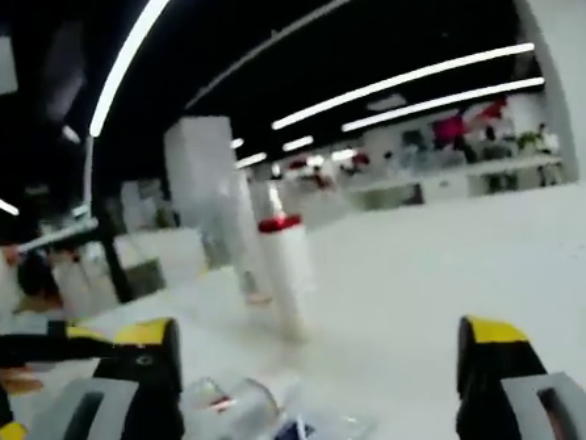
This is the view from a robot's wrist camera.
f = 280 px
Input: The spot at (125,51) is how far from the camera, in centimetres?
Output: Roughly 160.6cm
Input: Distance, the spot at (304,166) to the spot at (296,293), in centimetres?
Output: Roughly 456.0cm
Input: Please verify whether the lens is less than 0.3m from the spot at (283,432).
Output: Yes
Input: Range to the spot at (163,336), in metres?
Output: Roughly 0.093m
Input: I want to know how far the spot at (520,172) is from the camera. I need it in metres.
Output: Roughly 2.581m
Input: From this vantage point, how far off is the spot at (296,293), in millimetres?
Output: Roughly 265mm
